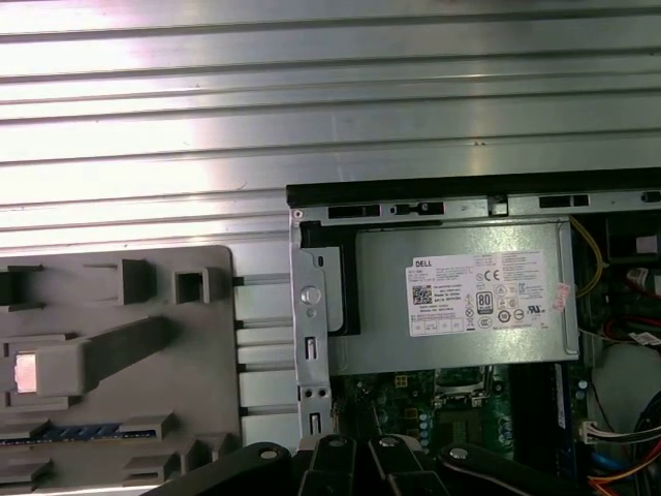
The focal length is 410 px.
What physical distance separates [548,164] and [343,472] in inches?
15.03

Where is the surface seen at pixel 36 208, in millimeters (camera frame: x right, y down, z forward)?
(-274, -42, 376)

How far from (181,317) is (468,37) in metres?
0.377

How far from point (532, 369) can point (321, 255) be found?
0.259 m

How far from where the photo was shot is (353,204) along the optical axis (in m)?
0.212

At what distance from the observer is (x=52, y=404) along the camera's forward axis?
0.351 metres

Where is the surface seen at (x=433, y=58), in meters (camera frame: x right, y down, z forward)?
(0.098, -0.186, 0.388)

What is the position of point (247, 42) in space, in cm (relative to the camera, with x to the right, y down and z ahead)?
(-7.9, -19.9, 38.4)

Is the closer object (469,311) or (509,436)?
(469,311)

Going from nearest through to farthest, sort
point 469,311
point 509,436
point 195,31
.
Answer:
point 469,311
point 509,436
point 195,31

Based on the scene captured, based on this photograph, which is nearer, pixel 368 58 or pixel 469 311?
pixel 469 311

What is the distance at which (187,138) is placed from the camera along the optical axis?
1.249 feet

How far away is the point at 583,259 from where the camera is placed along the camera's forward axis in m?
0.312

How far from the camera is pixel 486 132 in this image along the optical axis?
1.267 ft

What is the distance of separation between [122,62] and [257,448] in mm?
402

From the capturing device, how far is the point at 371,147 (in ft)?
1.258

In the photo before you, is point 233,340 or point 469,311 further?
point 233,340

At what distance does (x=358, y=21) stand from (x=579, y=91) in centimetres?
22.3

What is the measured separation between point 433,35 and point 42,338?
1.495ft

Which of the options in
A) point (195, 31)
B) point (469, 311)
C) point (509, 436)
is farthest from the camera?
point (195, 31)

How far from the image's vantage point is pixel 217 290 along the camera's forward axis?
354mm

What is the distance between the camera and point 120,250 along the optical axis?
1.233 ft

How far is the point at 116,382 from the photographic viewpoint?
0.365 metres
